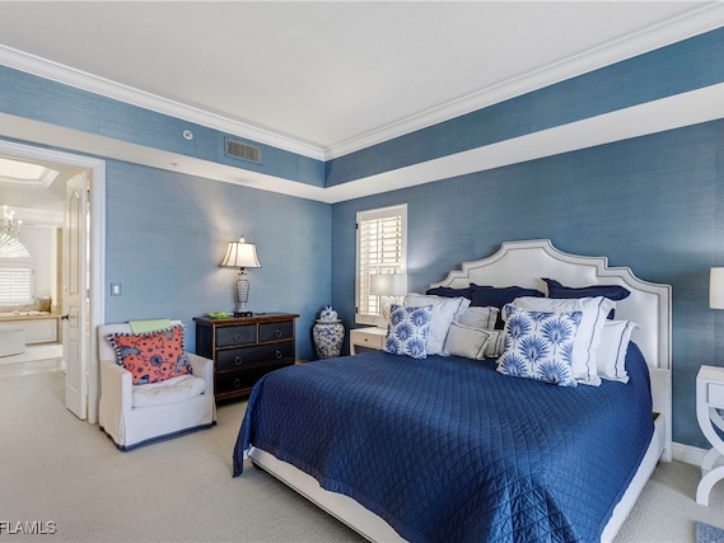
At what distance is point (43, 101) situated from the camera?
2.81 meters

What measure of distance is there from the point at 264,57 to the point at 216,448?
2773 mm

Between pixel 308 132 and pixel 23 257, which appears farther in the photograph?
pixel 23 257

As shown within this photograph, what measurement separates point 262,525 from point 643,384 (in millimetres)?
2346

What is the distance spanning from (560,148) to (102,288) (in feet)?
13.1

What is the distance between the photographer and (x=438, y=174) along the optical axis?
398 cm

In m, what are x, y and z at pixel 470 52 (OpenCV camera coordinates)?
(0.70, -1.40, 2.55)

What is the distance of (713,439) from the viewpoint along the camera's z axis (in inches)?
85.3

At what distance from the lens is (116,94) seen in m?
3.08

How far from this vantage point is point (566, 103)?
269 centimetres

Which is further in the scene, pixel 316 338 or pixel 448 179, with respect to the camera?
pixel 316 338

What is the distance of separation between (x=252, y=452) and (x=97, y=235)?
2289 millimetres

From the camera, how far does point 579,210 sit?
3.19 meters

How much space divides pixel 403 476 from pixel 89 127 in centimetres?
315

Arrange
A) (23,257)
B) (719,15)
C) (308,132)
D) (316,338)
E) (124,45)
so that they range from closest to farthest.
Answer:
(719,15)
(124,45)
(308,132)
(316,338)
(23,257)

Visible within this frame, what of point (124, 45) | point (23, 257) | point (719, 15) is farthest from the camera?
point (23, 257)

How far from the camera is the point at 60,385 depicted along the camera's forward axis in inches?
189

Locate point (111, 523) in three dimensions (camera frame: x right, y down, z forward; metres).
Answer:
(-1.29, 1.30, 2.12)

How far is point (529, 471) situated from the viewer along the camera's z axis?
133 centimetres

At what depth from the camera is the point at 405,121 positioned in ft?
11.9

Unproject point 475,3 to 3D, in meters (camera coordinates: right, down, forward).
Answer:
(0.60, -1.42, 2.11)

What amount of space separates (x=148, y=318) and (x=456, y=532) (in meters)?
3.34
